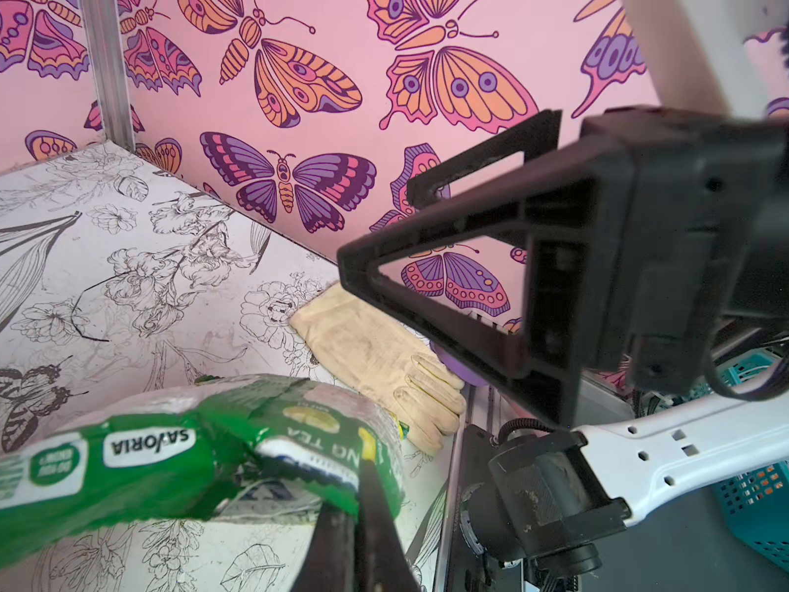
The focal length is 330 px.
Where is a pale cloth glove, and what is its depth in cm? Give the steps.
Pixel: (368, 350)
Edges: (311, 300), (457, 427)
Apparent span = √((457 − 311)² + (427 − 300)²) = 194 px
Physical span ≈ 24.7 cm
Depth = focal length × physical span / apparent span = 330 × 24.7 / 194 = 42.0 cm
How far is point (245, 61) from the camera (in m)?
0.49
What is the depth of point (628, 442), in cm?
25.8
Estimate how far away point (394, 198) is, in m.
0.52
